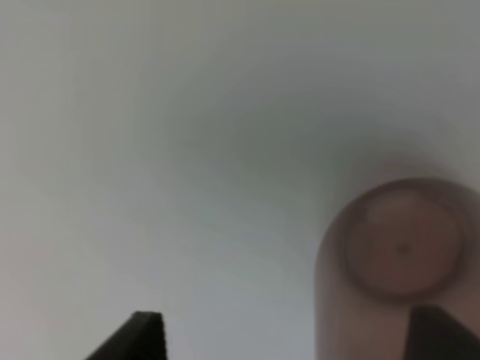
- In the approach direction, what's the distance between the fingertips and the translucent mauve cup at (403, 260)? In m, please.
= 0.061
- how much to nudge the hand left or right for the translucent mauve cup at (403, 260)
In m, please.
= right: 0.044
